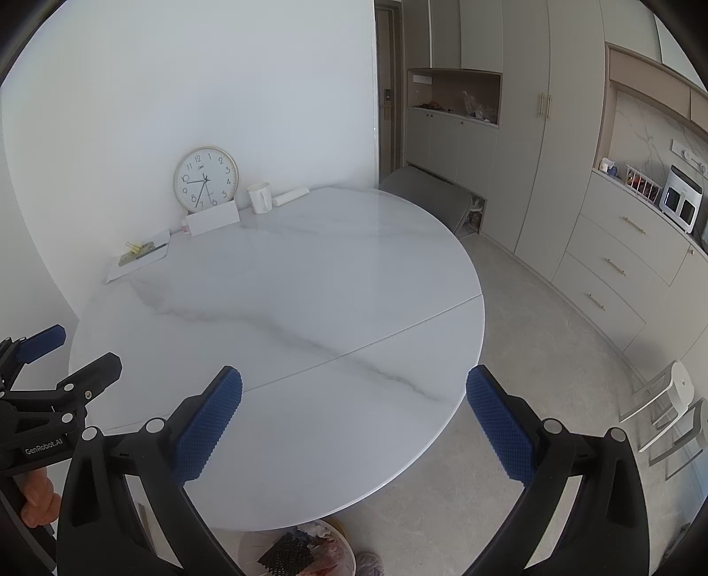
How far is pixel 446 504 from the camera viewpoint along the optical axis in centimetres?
78.4

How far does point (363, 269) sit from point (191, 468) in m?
0.617

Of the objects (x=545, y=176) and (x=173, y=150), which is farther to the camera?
(x=545, y=176)

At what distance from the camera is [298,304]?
1.922 feet

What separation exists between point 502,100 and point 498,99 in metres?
0.239

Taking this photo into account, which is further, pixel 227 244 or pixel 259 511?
pixel 227 244

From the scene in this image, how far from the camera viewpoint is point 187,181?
80.8 centimetres

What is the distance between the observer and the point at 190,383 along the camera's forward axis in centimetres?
43.8

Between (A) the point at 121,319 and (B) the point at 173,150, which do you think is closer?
(A) the point at 121,319

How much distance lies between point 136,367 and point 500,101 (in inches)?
94.48

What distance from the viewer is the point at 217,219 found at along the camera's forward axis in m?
0.871

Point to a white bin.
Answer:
(345, 547)

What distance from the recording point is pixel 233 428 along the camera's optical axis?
1.239 ft

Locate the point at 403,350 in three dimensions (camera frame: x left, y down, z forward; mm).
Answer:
(-93, 106, 486)

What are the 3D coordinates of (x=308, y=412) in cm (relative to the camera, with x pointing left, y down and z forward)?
(7.2, 19.1, 40.4)

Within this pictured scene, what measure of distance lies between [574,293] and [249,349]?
198.4cm

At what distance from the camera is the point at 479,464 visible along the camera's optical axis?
2.917 feet

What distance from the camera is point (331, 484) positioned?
1.033 ft
